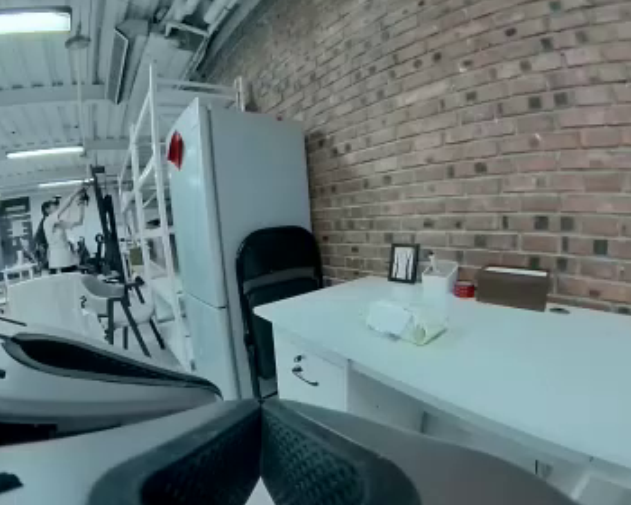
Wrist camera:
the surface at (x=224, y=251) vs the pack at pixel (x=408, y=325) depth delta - 19.1 inches
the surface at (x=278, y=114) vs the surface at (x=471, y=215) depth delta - 25.7 inches
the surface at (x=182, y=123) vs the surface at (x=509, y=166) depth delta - 10.6 inches
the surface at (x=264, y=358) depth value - 41.2 inches
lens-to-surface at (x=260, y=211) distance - 44.5 inches
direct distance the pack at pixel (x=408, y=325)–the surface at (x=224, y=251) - 29.3 inches
